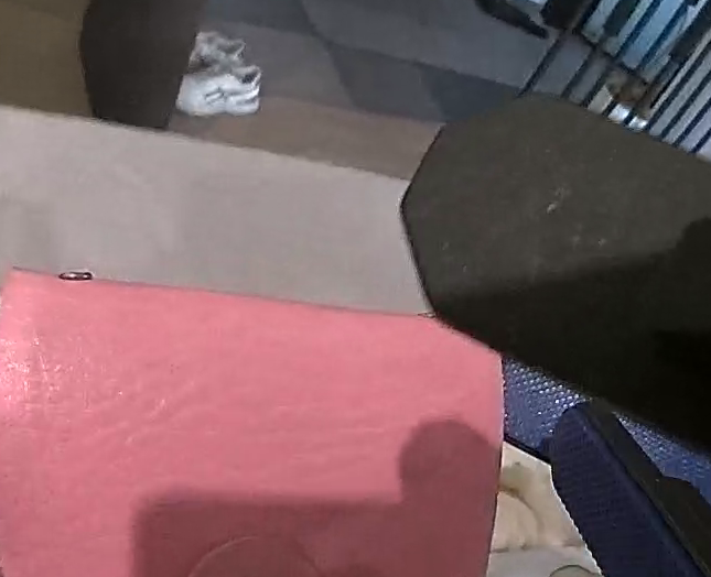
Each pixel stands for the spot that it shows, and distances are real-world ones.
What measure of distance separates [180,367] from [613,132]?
0.088 m

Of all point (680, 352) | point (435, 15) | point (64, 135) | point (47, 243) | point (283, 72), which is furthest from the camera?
point (435, 15)

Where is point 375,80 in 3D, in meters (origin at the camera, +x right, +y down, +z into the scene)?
(0.066, -0.616, 1.958)

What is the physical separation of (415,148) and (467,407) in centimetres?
174.0

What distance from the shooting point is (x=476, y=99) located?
2187 millimetres

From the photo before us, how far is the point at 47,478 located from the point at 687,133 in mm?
2586

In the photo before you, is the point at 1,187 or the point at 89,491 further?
the point at 1,187

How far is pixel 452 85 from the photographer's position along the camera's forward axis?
217.9 cm

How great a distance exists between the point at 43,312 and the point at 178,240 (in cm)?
19.1

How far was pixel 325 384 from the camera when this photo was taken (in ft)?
0.421

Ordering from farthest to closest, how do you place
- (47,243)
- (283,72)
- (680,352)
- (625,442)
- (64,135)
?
(283,72) → (64,135) → (47,243) → (625,442) → (680,352)

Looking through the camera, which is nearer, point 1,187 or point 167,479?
point 167,479

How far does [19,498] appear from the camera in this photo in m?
0.104

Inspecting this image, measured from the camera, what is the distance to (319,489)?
124mm

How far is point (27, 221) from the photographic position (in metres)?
0.266

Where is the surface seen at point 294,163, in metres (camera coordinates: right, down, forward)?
(-0.033, -0.069, 0.368)

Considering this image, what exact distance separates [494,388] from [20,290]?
0.095 m

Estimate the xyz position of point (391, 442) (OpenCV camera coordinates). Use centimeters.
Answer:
(0.7, 3.0, 13.1)

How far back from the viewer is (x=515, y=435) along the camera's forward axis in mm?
141

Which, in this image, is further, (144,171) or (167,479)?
(144,171)

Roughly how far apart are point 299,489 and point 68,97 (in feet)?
2.522

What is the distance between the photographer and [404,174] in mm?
1709

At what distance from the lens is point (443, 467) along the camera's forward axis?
13.3cm
